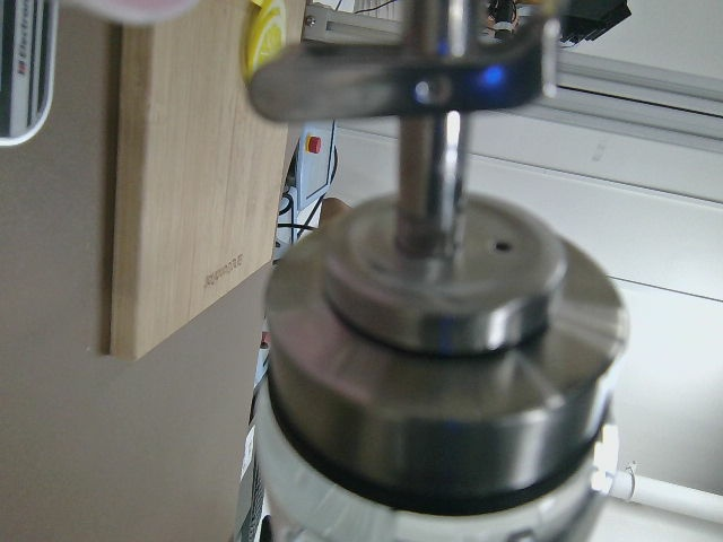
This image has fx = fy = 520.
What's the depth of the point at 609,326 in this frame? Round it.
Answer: around 14 cm
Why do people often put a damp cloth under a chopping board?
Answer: A damp cloth helps stop the board from sliding while they cut.
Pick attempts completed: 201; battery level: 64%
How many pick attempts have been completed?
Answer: 201 pick attempts have been completed.
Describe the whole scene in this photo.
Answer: A shiny, stepped round metal part with a rod rising from it fills much of the view, with a white part beneath it. A wooden board lies on a brownish surface to the left, with a yellow item near its top. Behind are pale panels, metal rails, cables and a light blue unit with a red button.
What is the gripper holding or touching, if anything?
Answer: It isn't clear from the photo whether the gripper is holding or touching anything.
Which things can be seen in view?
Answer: Round metal part with rod, wooden board, yellow item, red button, cables, metal rails
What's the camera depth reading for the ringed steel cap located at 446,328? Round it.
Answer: around 11 cm
